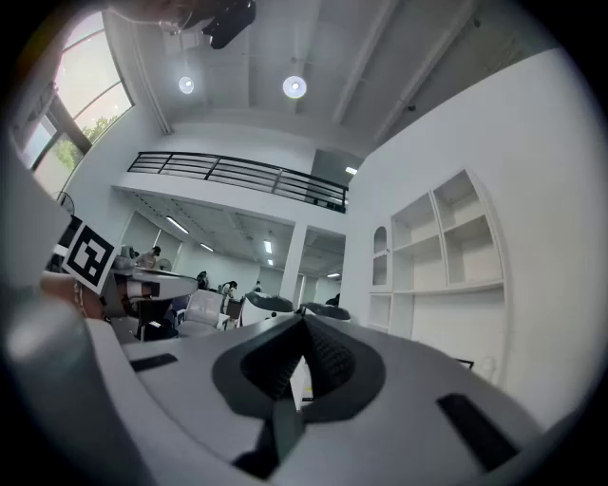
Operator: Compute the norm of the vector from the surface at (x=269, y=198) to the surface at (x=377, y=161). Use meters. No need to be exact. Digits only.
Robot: 2.0
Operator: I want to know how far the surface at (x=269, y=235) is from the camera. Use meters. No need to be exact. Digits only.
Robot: 3.9
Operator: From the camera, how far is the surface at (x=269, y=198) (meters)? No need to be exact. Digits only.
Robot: 2.5
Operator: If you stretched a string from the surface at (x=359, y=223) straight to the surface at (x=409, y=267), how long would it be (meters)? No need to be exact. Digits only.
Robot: 1.3
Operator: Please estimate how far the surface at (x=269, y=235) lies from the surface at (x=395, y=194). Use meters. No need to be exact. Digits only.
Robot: 3.2
